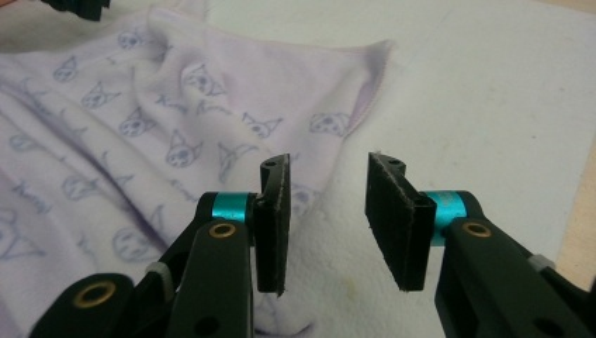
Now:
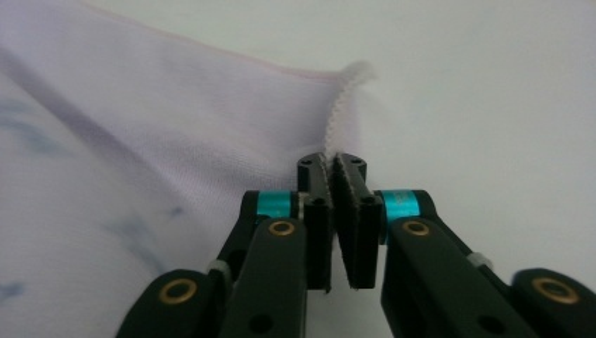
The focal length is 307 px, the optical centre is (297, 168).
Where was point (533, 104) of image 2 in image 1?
[509, 44]
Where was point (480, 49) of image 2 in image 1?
[469, 23]
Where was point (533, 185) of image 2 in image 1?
[512, 81]
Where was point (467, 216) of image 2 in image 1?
[470, 100]
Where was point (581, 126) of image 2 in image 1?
[545, 50]
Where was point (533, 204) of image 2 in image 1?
[513, 89]
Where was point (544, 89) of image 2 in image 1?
[517, 36]
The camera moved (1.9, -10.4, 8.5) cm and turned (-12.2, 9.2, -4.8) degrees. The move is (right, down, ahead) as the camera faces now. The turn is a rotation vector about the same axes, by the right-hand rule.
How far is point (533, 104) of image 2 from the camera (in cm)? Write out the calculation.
Match in image 1: (509, 44)
Lens distortion: small
Without the rotation = (509, 44) rotated by (12.2, -9.2, 4.8) degrees = (472, -6)
Shift in y = -6 - 104 = -110 px
Pixels from centre = -6 - 168 = -174 px
Depth = (focal length * move down - pixels from centre * move ahead) / shift = (307 * (-10.4) - (-174) * 8.5) / (-110) = (-3192.8 - (-1479)) / (-110) = -1713.8 / (-110) = 15.6 cm
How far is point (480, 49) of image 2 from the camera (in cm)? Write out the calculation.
Match in image 1: (469, 23)
Lens distortion: small
Without the rotation = (469, 23) rotated by (12.2, -9.2, 4.8) degrees = (440, -36)
Shift in y = -36 - 49 = -85 px
Pixels from centre = -36 - 168 = -204 px
Depth = (focal length * move down - pixels from centre * move ahead) / shift = (307 * (-10.4) - (-204) * 8.5) / (-85) = (-3192.8 - (-1734)) / (-85) = -1458.8 / (-85) = 17.2 cm
